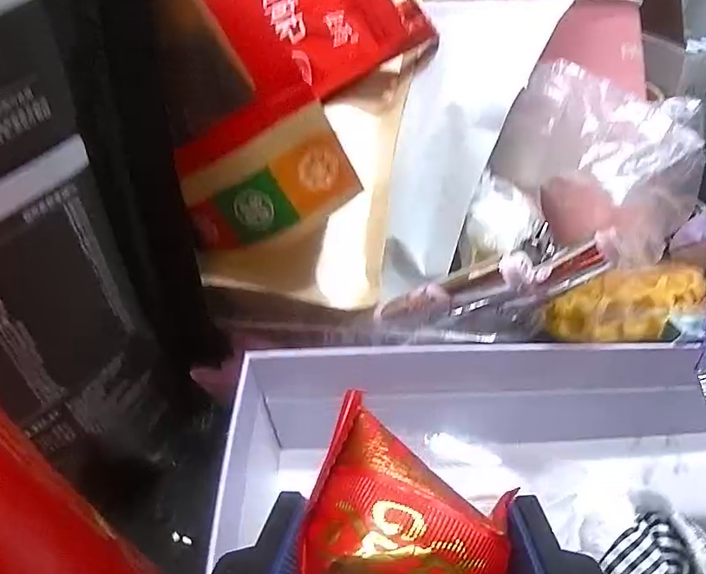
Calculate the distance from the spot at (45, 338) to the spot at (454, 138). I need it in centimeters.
Estimated: 15.6 cm.
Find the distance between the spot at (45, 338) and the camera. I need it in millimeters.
135 mm from the camera.
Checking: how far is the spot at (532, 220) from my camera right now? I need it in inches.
About 6.9 in.
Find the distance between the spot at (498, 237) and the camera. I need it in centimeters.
The spot at (498, 237) sits about 17.9 cm away.
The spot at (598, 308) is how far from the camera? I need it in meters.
About 0.186 m.
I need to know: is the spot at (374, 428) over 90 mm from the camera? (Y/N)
Y
